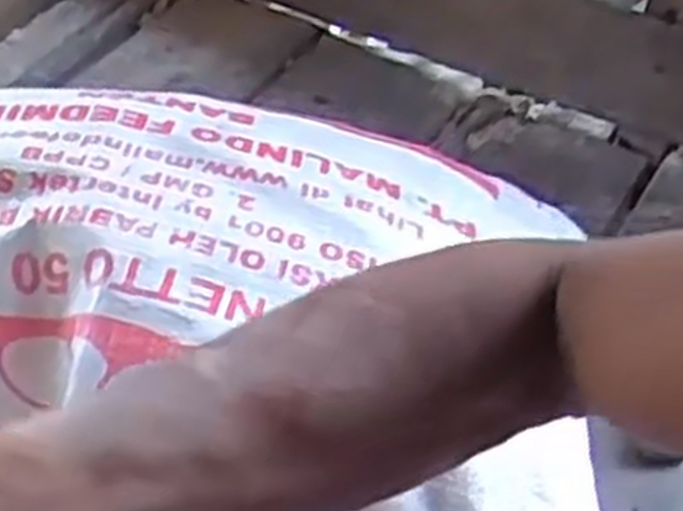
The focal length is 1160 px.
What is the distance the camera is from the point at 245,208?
0.579 meters

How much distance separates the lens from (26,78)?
1.076m

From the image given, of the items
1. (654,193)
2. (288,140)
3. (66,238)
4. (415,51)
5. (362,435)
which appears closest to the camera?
(362,435)

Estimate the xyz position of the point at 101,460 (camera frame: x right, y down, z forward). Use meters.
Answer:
(-0.073, 0.062, 0.354)

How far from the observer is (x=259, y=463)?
37.8cm

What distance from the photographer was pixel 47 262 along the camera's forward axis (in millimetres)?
552

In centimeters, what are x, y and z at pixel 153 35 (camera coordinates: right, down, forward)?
(-18.0, -21.1, 110.4)

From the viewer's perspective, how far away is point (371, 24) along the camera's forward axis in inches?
41.72

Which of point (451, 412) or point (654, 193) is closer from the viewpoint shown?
point (451, 412)

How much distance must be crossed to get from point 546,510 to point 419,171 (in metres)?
0.204

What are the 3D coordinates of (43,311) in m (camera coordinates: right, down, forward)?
(-0.142, 0.027, 0.546)

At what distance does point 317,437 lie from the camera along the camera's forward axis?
1.270ft

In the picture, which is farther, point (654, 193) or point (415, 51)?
point (415, 51)

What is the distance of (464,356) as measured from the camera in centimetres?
40.6

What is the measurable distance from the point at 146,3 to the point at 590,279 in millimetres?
818

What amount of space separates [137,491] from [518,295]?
0.147 m

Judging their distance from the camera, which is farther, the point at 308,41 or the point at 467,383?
the point at 308,41

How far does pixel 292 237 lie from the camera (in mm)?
566

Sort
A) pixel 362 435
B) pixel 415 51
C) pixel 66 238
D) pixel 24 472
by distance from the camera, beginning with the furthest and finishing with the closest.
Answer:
1. pixel 415 51
2. pixel 66 238
3. pixel 362 435
4. pixel 24 472

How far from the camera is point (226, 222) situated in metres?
0.566

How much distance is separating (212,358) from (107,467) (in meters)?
0.052

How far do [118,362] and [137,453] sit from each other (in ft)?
0.506

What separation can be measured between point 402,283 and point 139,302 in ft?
0.505
